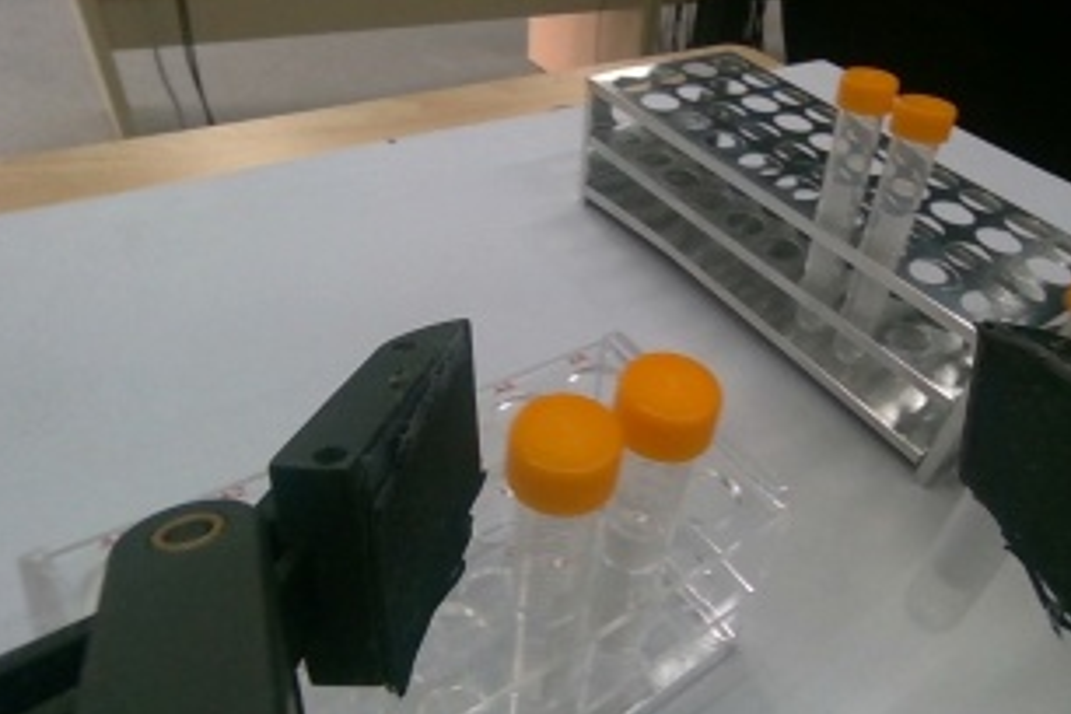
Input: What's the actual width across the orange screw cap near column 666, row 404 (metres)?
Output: ~0.019 m
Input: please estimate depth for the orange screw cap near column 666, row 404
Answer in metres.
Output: ~0.143 m
